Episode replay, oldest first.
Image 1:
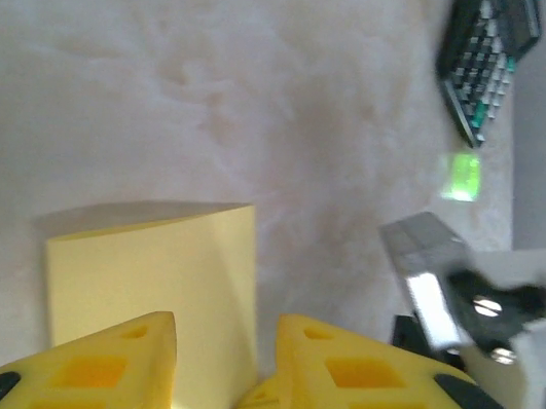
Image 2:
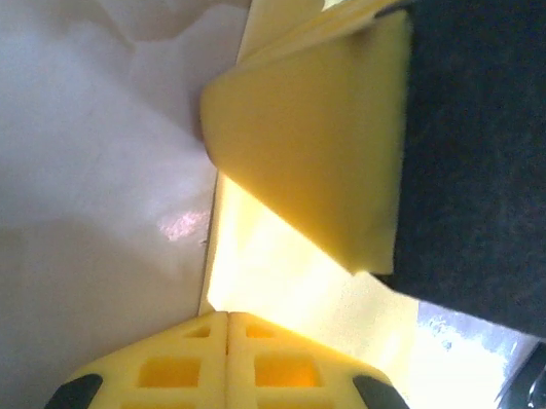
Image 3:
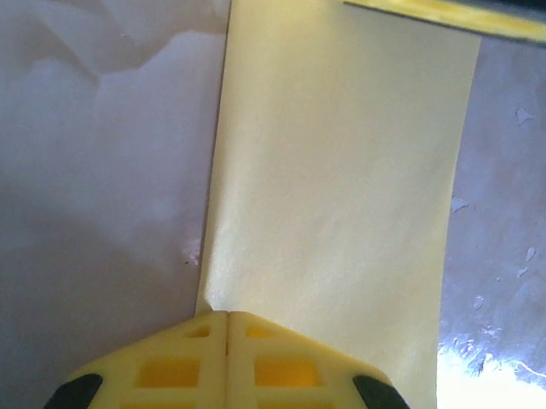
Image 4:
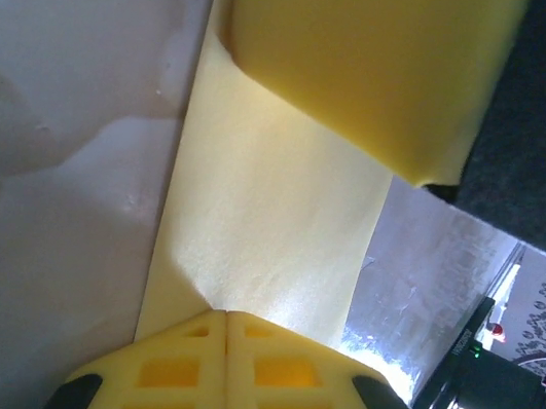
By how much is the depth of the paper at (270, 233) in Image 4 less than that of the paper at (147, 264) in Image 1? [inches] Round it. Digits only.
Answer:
2
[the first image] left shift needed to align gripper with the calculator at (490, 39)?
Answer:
no
